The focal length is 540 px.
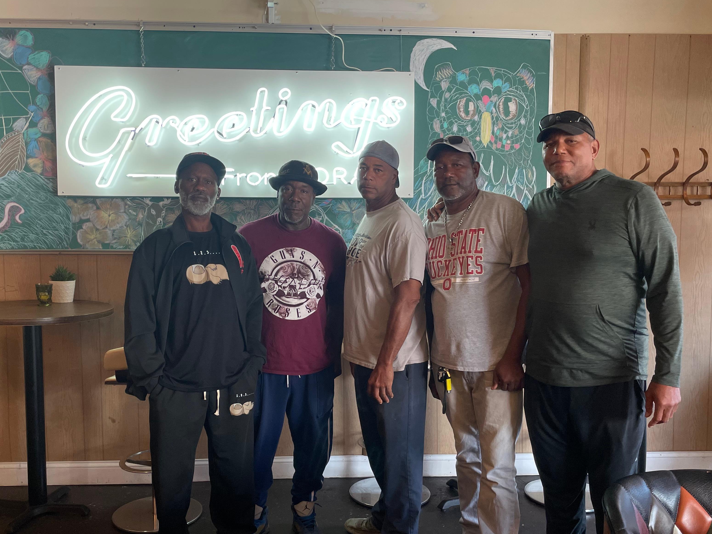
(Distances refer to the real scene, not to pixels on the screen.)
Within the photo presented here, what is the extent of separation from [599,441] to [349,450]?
5.58ft

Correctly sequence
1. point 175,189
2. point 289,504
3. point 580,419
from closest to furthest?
1. point 580,419
2. point 175,189
3. point 289,504

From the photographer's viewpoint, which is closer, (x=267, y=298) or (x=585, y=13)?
(x=267, y=298)

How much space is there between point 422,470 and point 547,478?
0.60 m

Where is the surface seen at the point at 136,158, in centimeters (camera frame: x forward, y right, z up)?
(309, -126, 62)

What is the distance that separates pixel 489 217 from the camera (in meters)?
2.17

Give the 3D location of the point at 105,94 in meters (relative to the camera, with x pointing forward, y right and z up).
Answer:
(3.08, -1.43, 0.98)

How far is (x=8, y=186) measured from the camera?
9.97 feet

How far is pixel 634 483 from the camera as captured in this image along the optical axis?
1333 mm

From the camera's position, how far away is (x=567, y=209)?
203 centimetres

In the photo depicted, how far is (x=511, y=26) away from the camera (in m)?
3.37

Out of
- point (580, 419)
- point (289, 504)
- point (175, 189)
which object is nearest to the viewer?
point (580, 419)

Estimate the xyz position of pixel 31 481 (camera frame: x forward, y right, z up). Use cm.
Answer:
(273, -171, -113)

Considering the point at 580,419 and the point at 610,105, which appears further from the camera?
the point at 610,105

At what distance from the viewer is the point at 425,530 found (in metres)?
2.67

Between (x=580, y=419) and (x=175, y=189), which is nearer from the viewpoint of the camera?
(x=580, y=419)

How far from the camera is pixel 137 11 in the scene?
3.14m

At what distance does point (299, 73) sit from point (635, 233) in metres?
2.07

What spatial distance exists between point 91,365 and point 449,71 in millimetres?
2756

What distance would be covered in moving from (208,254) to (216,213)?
104 cm

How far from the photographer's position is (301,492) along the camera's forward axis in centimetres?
254

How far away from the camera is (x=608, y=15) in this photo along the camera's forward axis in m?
3.40

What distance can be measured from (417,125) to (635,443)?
2101mm
